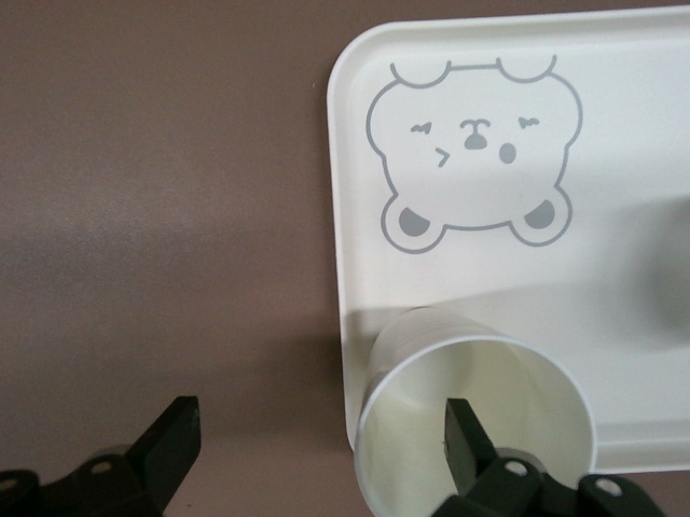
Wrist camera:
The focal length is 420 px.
If fog creeps into the image from the top edge, which of the printed bear or the cup is swallowed first? Answer: The printed bear.
As seen from the camera, a string stretched from the printed bear to the gripper would run in which direction, left or right? Answer: Left.
If you read the photo like a line of Hebrew text, does the tray at <511, 151> come before or after the middle? Answer: Before.
Cutting the print down the middle and keeping only the right piece, would you still have most of the printed bear? Answer: Yes.
If the photo is cropped starting at the lower edge, would the cup be removed before the printed bear? Answer: Yes.
